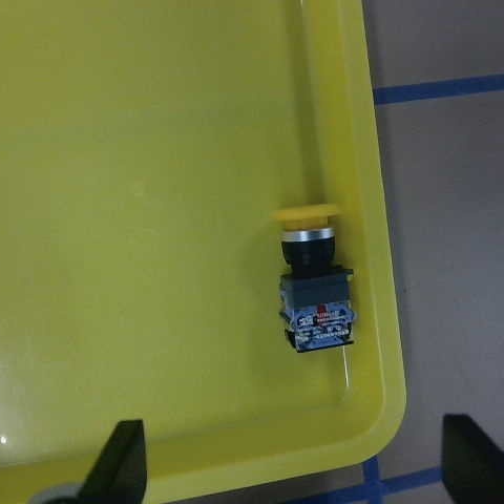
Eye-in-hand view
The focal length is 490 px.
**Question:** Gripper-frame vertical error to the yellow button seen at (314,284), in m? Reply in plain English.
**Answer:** The up/down offset of the yellow button seen at (314,284) from the tool axis, in the gripper's frame, is 0.030 m up.

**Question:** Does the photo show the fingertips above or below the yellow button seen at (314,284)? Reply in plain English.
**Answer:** In the photo, the fingertips are below the yellow button seen at (314,284).

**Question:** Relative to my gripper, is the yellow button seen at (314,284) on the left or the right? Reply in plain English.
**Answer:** With the gripper as reference, the yellow button seen at (314,284) sits to the right.

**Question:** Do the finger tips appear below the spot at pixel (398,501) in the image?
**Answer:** No.

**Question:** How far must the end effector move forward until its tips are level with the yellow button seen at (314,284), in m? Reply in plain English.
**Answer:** Measured along the approach axis, the fingertips are short of the yellow button seen at (314,284) by 0.103 m.

